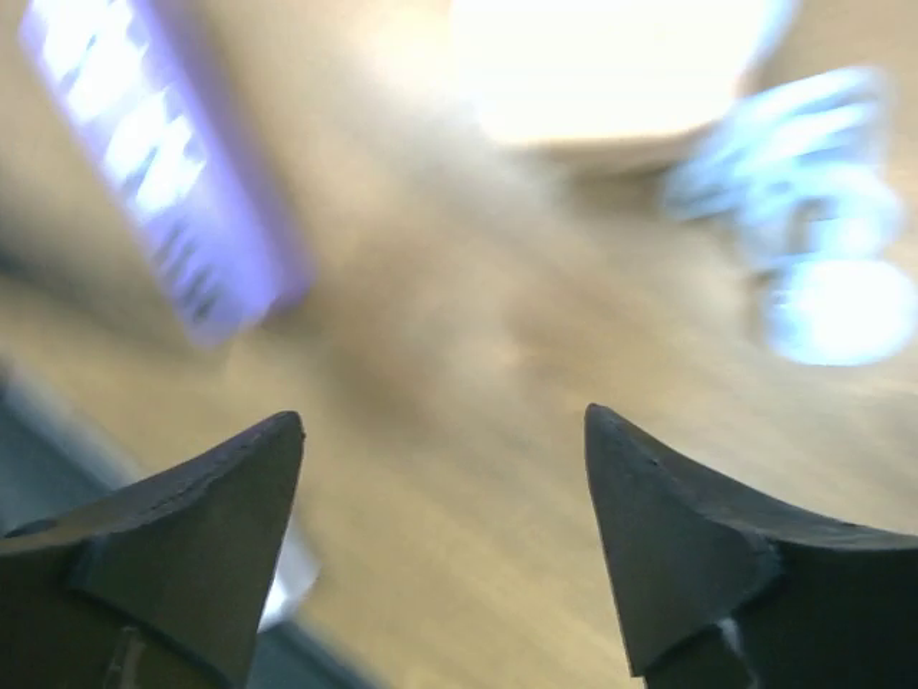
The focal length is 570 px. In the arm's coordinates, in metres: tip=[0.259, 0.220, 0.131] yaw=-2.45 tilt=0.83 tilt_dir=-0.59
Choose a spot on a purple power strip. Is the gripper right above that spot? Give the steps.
Purple power strip: at (125, 68)
Spot straight below the gripper: (521, 372)
Gap right in the image ≈ -0.153 m
Gap up in the image ≈ 0.128 m
Image right, in the arm's axes = (cos(yaw), sin(yaw)) = (cos(-2.45), sin(-2.45)) = (-0.770, -0.638)
Image up, in the arm's axes = (-sin(yaw), cos(yaw)) = (0.638, -0.770)
Move = gap right * image right + gap up * image up = -0.153 * (-0.770, -0.638) + 0.128 * (0.638, -0.770) = (0.199, -0.001) m
New position = tip + move = (0.259, 0.220) + (0.199, -0.001) = (0.458, 0.219) m
Distance to move = sqrt(0.199^2 + (-0.001)^2) = 0.199 m
Lined up (within 0.02 m)? 0.199 >= 0.02, so no
